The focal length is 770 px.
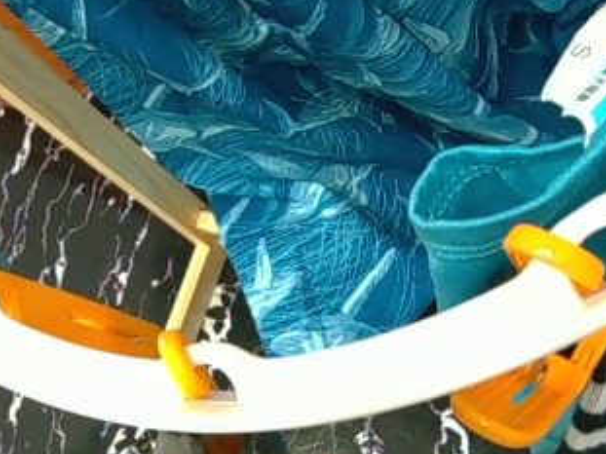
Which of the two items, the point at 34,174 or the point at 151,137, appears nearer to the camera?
the point at 151,137

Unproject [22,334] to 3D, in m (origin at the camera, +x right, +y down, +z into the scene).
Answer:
(-0.053, 0.020, 0.138)

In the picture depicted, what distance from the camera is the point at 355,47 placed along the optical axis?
36.0 centimetres

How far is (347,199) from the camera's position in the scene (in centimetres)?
45.0

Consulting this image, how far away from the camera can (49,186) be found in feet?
2.13

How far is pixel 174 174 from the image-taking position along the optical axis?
478mm

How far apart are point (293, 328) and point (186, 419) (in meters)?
0.33

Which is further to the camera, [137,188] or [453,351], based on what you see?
[137,188]

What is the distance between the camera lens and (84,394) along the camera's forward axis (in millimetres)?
128

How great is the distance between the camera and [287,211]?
0.47 meters

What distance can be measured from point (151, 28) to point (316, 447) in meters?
0.27

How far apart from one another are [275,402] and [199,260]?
0.42 meters

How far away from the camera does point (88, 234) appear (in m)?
0.61

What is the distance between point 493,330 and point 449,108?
1.016 feet

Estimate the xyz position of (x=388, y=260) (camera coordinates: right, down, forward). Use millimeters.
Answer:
(48, 20, 441)

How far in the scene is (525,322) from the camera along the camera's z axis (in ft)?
0.32

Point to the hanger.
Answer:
(384, 402)

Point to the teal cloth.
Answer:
(519,184)

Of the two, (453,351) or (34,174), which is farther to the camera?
(34,174)
